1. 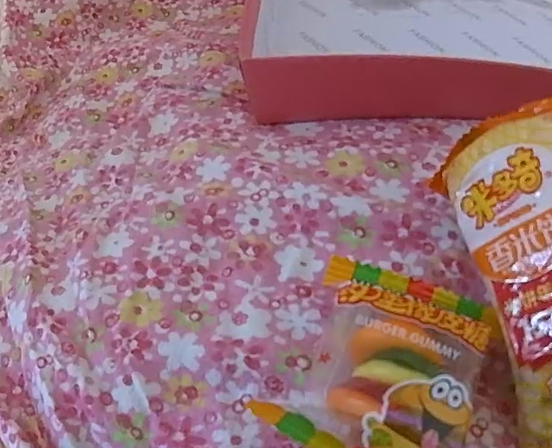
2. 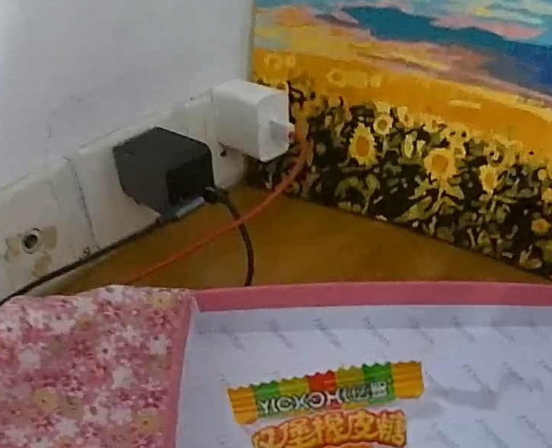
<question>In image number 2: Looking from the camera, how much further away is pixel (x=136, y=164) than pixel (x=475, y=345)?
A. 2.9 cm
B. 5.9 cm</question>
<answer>B</answer>
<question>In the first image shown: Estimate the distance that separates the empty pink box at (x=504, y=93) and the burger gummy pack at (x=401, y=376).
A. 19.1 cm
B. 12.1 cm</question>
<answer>B</answer>
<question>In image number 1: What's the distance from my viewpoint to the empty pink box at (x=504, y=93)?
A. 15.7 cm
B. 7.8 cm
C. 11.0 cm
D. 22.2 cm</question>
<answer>A</answer>
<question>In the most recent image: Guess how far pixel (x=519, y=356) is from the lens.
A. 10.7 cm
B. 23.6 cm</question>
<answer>B</answer>
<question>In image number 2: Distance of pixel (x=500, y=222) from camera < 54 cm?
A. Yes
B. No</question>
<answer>A</answer>
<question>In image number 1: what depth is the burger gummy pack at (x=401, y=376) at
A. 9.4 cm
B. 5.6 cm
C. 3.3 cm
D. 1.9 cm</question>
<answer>A</answer>
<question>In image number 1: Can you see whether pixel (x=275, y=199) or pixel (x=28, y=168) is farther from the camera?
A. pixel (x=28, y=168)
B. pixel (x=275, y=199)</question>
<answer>A</answer>
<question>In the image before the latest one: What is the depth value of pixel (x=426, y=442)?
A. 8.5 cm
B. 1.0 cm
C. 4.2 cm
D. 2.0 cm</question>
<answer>A</answer>
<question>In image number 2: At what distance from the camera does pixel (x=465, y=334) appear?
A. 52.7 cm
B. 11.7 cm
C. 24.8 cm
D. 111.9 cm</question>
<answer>C</answer>
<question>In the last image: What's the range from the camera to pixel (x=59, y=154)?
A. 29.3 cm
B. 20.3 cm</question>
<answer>A</answer>
